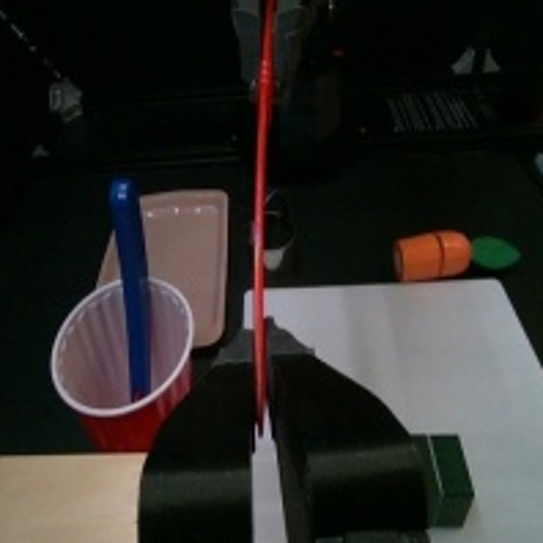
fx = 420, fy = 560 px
Depth comparison between the surface at (538, 341) and the surface at (324, 122): which is farther? Answer in a sentence.
=> Measured from the camera, the farther of the surface at (538, 341) and the surface at (324, 122) is the surface at (324, 122).
Depth comparison between the surface at (434, 272) and the surface at (462, 357): which is farther? Answer in a sentence.
=> Measured from the camera, the farther of the surface at (434, 272) and the surface at (462, 357) is the surface at (434, 272).
Depth comparison between the surface at (486, 330) and the surface at (218, 223): which is farther? Answer in a sentence.
=> Measured from the camera, the farther of the surface at (486, 330) and the surface at (218, 223) is the surface at (218, 223).
Distance between the surface at (538, 341) and the surface at (434, 272) please
Answer in a sentence.
=> The surface at (538, 341) and the surface at (434, 272) sit about 106 millimeters from each other.
